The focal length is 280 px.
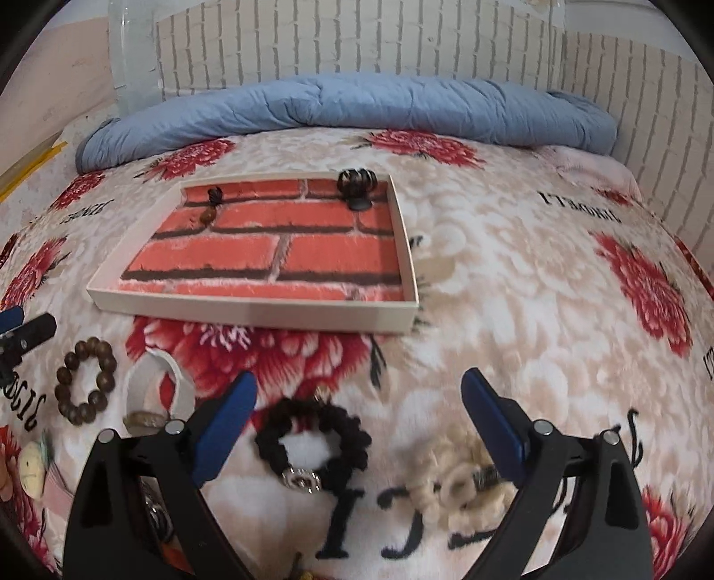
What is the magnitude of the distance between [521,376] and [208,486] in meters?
0.238

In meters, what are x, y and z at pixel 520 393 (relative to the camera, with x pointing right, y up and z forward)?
(0.123, -0.076, 0.171)

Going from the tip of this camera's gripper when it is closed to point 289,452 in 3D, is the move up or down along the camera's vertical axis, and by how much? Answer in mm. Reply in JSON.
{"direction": "down", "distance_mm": 64}

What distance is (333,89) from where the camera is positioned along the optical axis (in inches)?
23.71

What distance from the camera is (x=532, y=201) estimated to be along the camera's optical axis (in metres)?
0.391

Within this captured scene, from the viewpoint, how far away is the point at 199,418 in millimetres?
75

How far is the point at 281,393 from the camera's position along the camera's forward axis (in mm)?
178

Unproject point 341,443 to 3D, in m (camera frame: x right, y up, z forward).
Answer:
(-0.010, -0.090, 0.147)

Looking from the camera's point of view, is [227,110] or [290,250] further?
[227,110]

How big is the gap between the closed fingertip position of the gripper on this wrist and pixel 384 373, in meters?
0.071

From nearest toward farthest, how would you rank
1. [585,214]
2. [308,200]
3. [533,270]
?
1. [533,270]
2. [308,200]
3. [585,214]

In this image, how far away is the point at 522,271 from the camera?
0.864 feet

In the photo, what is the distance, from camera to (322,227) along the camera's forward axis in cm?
30.9

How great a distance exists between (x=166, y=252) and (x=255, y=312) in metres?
0.184

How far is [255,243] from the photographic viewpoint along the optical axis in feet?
0.932

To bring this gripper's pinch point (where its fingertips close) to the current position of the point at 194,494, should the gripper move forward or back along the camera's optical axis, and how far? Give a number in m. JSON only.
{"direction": "back", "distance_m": 0.086}

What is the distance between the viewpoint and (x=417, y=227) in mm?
317

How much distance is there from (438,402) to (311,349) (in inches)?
4.02

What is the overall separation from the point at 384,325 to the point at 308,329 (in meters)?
0.059

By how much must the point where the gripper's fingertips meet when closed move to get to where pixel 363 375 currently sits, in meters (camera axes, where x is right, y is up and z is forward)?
(0.003, -0.023, 0.063)

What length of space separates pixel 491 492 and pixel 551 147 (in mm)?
877

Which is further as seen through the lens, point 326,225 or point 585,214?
point 585,214

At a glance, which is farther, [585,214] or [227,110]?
[227,110]

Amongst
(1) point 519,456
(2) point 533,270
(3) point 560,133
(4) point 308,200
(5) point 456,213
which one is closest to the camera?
(1) point 519,456

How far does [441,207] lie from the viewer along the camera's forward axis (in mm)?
337

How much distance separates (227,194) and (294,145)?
0.255m

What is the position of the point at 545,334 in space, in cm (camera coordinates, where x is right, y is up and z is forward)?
(17.0, -3.8, 20.6)
